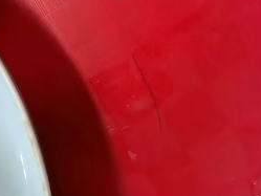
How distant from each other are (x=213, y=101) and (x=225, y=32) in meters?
0.017

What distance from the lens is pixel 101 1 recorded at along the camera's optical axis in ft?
0.300

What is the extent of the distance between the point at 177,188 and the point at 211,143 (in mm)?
15

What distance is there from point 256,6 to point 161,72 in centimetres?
2.7

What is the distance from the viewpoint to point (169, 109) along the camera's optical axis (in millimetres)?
94

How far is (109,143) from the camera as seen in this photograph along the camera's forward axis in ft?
0.319

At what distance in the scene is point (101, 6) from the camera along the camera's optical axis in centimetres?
9.2

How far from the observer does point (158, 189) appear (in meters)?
0.098

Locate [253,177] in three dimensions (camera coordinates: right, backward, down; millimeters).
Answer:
(30, -96, 20)

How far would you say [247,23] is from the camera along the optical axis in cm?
9.0

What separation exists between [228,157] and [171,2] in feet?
0.139

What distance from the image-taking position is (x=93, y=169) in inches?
3.88

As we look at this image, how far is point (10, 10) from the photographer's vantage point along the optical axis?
9.3cm

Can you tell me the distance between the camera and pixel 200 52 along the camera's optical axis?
0.301 ft

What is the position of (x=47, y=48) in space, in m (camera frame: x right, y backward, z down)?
(-0.023, -0.094, -0.014)

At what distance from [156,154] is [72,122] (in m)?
0.025

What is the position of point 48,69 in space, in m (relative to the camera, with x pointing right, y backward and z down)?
(-0.023, -0.095, -0.008)
